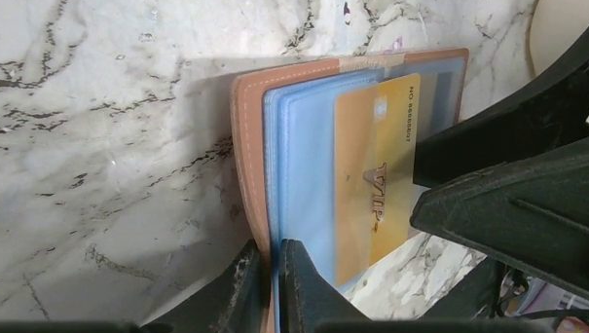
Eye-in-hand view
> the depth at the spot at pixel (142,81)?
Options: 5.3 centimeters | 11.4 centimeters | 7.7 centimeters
11.4 centimeters
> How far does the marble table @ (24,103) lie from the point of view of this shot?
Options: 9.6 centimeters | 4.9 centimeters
9.6 centimeters
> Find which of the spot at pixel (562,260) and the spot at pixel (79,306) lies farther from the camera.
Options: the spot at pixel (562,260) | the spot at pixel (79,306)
the spot at pixel (562,260)
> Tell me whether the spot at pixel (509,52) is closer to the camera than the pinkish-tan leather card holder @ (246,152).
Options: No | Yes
No
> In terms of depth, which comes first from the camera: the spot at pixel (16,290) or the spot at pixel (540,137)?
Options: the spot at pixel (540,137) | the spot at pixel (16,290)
the spot at pixel (16,290)
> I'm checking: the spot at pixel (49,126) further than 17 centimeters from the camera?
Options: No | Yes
No
